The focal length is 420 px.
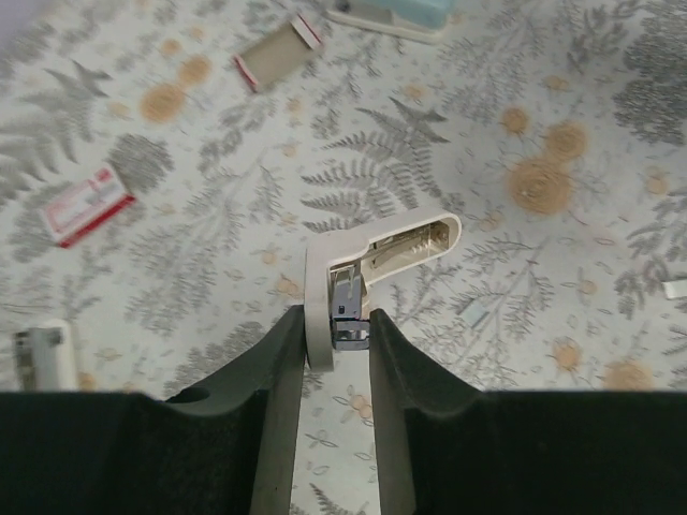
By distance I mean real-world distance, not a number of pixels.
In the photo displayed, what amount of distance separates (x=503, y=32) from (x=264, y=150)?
216 millimetres

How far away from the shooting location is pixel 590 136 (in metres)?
0.302

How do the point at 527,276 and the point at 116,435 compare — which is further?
the point at 527,276

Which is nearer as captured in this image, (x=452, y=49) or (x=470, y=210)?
(x=470, y=210)

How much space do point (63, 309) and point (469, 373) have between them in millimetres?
304

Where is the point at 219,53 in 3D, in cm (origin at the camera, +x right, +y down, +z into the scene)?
(-11.1, -18.5, 36.5)

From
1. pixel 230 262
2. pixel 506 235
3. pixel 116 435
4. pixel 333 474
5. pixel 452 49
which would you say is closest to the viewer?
pixel 116 435

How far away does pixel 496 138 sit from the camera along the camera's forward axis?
0.311m

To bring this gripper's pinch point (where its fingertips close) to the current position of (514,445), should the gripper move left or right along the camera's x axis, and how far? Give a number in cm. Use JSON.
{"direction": "right", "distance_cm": 1.7}

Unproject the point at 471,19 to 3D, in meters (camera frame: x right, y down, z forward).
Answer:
(0.104, -0.201, 0.342)

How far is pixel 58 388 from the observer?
28.9cm

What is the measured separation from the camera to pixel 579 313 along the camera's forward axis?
0.890 feet

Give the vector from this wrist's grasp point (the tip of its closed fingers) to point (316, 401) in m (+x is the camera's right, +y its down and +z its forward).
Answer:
(-0.016, 0.074, 0.128)

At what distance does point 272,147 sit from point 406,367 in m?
0.278

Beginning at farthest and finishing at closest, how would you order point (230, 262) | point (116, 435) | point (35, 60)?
point (35, 60) > point (230, 262) > point (116, 435)

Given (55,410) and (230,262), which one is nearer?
(55,410)

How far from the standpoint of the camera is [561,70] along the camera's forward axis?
0.320m

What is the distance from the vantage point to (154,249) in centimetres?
32.2

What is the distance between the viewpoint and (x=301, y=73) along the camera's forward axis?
0.348m

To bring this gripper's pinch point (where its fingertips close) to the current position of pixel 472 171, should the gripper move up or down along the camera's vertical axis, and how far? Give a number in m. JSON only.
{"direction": "up", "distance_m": 0.086}

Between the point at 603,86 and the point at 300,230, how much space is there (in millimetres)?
254

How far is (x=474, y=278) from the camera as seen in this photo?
0.938 feet

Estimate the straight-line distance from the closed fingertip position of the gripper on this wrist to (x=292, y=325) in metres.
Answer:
0.029

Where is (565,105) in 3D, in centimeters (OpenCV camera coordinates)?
(16.5, -11.9, 31.1)

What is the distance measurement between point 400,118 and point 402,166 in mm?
42

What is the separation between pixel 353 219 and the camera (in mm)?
308

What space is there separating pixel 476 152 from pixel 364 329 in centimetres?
22.1
